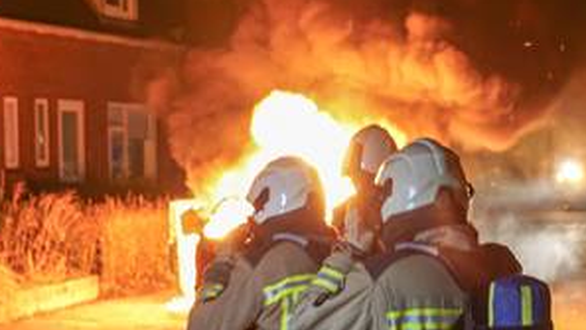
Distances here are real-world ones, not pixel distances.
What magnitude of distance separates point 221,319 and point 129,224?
11.4m

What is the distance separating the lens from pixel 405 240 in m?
4.17

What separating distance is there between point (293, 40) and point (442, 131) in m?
2.29

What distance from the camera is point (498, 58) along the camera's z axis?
16.6 meters

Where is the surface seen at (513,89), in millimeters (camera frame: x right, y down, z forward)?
(2825, -962, 16755)

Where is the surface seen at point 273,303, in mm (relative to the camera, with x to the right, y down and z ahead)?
(-66, 464, 4423)

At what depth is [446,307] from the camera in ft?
13.0

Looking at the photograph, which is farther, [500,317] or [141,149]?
[141,149]

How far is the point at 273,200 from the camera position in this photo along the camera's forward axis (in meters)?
4.66

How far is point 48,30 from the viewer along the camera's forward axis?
71.0 ft

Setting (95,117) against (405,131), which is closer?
(405,131)

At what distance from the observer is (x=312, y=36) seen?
16.1 m

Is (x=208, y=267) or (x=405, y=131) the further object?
(x=405, y=131)

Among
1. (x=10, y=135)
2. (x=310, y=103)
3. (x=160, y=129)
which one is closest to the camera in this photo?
(x=310, y=103)

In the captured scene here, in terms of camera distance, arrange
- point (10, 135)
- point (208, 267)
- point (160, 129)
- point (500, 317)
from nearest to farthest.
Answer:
1. point (500, 317)
2. point (208, 267)
3. point (10, 135)
4. point (160, 129)

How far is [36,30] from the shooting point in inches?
844

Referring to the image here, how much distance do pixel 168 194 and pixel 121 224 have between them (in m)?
7.21

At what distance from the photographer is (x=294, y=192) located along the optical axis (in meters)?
4.68

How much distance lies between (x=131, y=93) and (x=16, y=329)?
11.9m

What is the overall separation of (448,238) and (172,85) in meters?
15.9

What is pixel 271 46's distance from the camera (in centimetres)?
1651

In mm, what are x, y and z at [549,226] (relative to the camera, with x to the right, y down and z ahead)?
(4972, 1181, 25268)

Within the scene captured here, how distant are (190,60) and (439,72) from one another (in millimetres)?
4364
